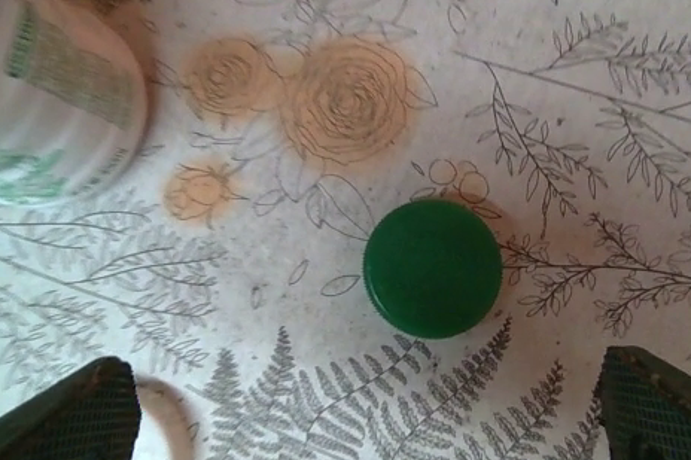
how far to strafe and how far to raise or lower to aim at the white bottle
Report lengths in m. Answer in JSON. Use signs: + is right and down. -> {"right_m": -0.081, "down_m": -0.031}
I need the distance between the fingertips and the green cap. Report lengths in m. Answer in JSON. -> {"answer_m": 0.069}
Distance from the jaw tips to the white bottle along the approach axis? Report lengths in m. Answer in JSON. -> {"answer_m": 0.055}
